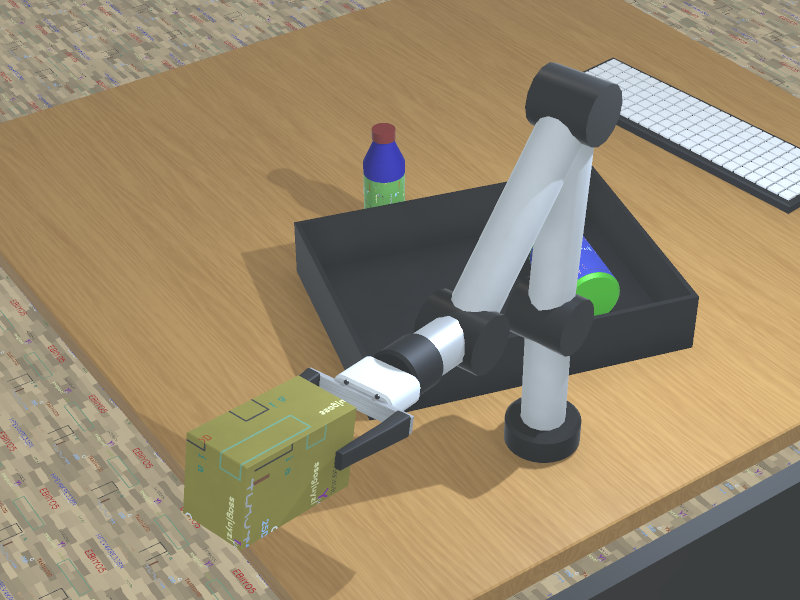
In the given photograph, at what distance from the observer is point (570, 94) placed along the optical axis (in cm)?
148.6

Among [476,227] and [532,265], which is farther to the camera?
[476,227]

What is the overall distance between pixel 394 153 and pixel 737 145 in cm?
52.7

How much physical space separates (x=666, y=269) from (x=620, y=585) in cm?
63.7

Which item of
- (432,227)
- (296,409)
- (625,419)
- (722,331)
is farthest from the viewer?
(432,227)

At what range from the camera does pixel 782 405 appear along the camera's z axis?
1.798 m

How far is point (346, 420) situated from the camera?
1.325 metres

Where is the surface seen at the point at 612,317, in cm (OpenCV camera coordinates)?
(24.1, 2.0, 181.1)

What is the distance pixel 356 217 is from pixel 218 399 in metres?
0.314

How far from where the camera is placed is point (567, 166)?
1509 mm

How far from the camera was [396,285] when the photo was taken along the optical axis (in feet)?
6.492

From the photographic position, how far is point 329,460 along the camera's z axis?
132.9 cm

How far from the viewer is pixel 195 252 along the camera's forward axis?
6.704 feet

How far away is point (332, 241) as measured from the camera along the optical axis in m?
1.992

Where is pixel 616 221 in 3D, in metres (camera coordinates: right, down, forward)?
(0.273, -0.099, 2.008)

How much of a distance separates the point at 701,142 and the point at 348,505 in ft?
2.772

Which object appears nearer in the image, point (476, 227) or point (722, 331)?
point (722, 331)
